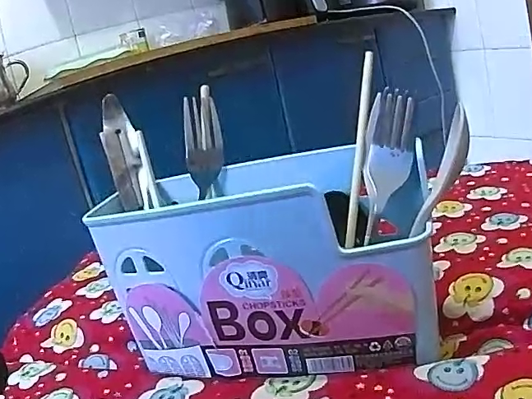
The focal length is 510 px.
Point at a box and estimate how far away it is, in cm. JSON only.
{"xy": [241, 281], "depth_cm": 25.7}
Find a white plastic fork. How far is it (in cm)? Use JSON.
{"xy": [387, 170], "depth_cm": 26.9}
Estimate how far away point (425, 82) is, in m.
1.416
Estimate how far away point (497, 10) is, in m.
1.331
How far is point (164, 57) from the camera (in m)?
0.803
